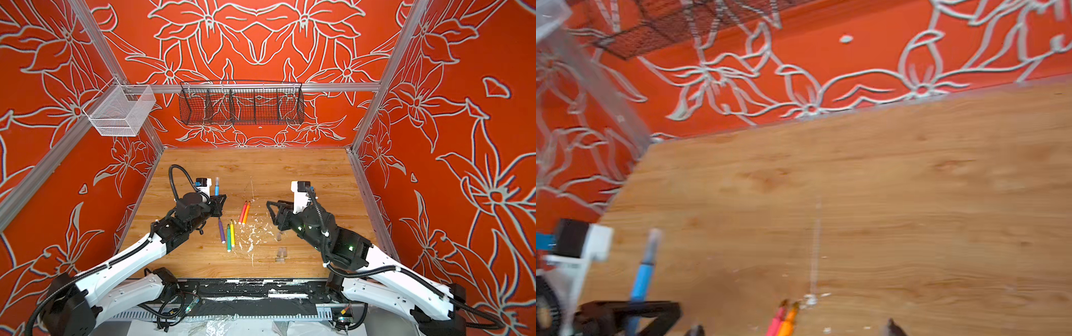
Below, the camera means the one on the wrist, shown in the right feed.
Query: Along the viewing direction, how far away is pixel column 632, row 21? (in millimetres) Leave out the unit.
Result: 686
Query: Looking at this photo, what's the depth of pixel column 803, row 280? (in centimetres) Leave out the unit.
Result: 49.5
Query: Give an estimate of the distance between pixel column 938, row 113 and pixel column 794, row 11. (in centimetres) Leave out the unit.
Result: 31.1
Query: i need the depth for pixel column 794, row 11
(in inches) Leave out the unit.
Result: 24.1
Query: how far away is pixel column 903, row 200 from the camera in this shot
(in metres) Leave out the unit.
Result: 0.517
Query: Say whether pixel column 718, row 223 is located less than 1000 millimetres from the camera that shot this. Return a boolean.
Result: True
